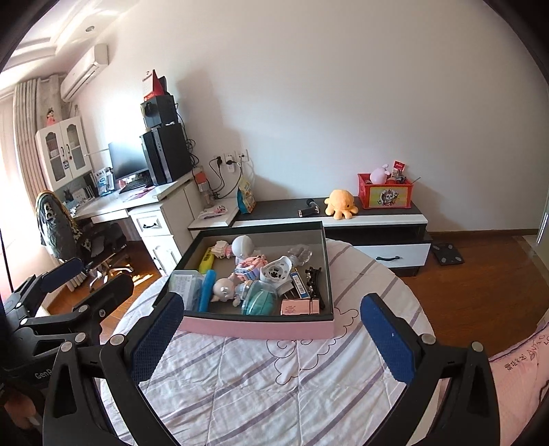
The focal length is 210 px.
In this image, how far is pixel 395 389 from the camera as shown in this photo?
170 mm

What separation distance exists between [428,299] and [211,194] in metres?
1.62

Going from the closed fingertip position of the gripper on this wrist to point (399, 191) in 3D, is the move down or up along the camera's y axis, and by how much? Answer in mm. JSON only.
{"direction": "up", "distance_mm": 296}

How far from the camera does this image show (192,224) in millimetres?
1305

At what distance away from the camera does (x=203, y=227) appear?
1.25m

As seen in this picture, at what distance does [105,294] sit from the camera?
98 mm

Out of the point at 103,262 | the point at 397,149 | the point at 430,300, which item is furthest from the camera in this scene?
the point at 103,262

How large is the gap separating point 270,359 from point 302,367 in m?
0.04

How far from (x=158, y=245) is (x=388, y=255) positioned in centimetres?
141.0

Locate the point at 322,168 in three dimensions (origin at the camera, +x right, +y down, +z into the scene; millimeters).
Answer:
(341, -435, 1311)

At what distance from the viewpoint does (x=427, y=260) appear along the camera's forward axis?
121.4cm

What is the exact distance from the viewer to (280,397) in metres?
0.20

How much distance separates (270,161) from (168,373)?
51.96 inches

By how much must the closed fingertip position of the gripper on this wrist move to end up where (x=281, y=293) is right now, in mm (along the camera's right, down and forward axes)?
(17, 56, 197)

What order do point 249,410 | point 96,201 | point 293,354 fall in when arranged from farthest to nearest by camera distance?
1. point 96,201
2. point 293,354
3. point 249,410

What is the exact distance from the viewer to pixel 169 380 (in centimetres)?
22.7

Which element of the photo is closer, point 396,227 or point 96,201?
point 396,227

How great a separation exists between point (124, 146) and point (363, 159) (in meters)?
1.79

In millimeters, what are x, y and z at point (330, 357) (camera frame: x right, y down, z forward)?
(79, 161, 236)

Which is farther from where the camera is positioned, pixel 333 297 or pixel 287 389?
pixel 333 297

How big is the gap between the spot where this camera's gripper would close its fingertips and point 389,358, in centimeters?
8.0

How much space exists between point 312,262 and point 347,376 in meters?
0.23

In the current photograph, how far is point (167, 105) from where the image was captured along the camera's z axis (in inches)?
41.80

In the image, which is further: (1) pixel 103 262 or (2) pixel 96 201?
(2) pixel 96 201

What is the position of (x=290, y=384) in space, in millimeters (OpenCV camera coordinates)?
(25, 186, 215)

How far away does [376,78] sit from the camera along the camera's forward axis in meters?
0.92

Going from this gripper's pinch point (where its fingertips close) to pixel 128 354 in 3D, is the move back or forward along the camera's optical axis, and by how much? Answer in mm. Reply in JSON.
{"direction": "back", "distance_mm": 72}
